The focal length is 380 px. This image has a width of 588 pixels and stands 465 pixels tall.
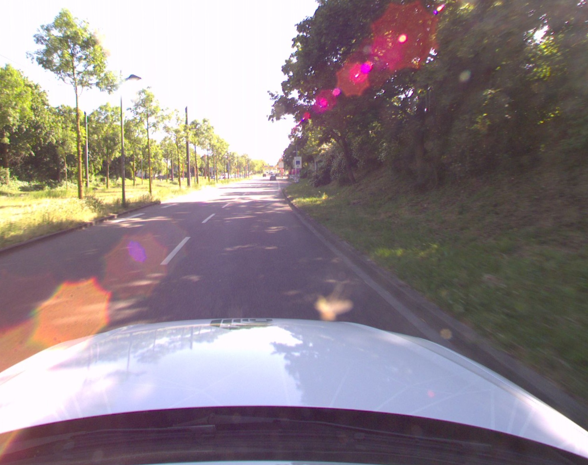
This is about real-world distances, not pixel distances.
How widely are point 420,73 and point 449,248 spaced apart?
4.28 meters

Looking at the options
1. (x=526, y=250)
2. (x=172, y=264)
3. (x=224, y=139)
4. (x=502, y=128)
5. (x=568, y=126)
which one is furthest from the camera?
(x=224, y=139)

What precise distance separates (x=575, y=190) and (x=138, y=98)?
2119 cm

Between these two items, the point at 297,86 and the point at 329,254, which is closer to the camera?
the point at 329,254

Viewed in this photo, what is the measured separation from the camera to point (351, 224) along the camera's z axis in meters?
10.3

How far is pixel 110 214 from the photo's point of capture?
13594mm

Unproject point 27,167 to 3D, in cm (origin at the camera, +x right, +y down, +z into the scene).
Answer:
(-3927, -912, 5057)

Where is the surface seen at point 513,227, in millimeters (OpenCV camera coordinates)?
(3587, -135, 7131)

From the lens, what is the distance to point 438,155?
41.9 ft

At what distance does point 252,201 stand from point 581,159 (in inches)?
640

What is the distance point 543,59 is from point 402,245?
6.98 m

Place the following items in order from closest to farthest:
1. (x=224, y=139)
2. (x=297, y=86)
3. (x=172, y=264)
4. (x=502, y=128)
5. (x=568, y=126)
(x=172, y=264) < (x=568, y=126) < (x=502, y=128) < (x=297, y=86) < (x=224, y=139)

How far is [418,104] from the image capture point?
41.5ft

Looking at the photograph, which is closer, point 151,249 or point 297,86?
point 151,249

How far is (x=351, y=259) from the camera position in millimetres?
7306

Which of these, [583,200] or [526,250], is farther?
[583,200]

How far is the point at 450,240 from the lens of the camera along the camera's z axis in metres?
7.37

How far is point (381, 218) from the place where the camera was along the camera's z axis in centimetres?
1094

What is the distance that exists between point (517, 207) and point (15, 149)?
47227mm

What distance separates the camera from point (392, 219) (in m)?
10.4

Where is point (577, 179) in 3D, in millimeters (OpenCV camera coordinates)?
(5245, -1067, 8086)

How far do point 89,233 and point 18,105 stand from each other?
18.0 m

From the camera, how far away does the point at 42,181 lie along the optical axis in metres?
47.6
